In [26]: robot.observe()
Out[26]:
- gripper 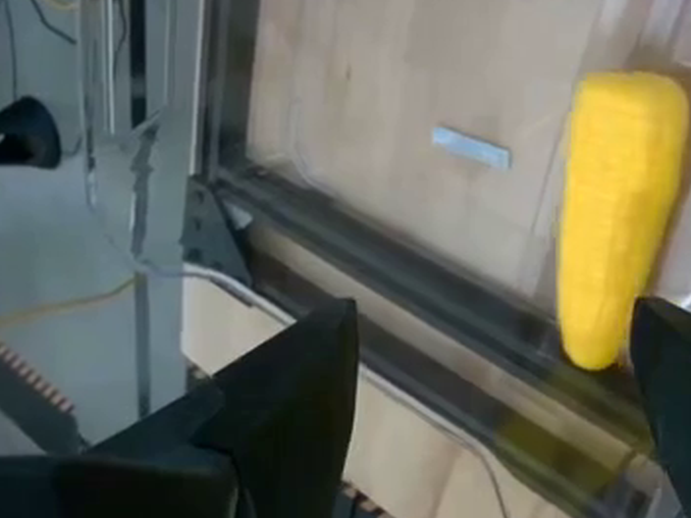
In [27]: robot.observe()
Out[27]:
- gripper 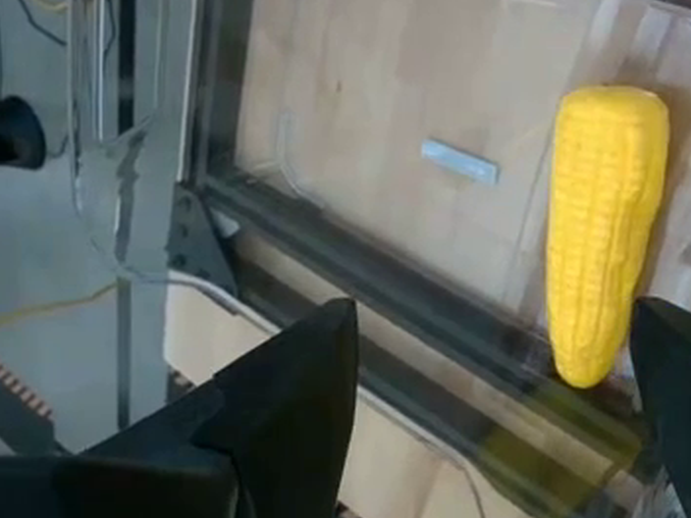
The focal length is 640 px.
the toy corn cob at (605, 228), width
I'd estimate 0.039m.
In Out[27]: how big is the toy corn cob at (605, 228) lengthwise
0.121m end to end.
